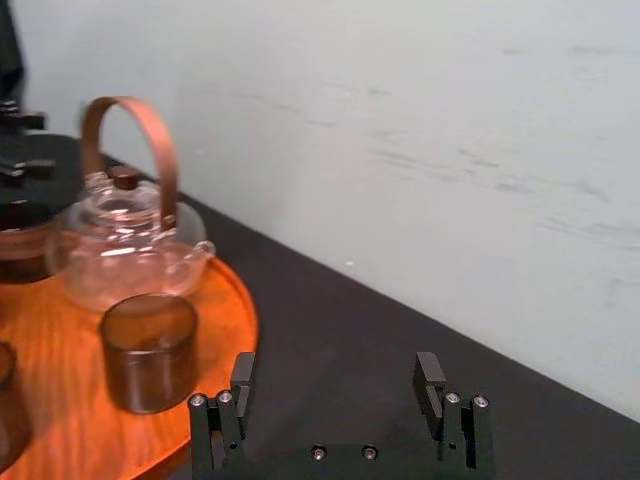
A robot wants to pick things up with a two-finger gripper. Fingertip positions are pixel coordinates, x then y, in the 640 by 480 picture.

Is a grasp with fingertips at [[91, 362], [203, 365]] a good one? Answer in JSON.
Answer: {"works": true}

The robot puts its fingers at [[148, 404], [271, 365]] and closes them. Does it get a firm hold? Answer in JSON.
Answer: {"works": false, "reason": "slips"}

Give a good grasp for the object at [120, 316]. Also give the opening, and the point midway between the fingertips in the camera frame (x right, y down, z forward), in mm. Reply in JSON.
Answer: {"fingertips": [[84, 357], [211, 342]], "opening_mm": 86, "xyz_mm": [-125, 76, 288]}

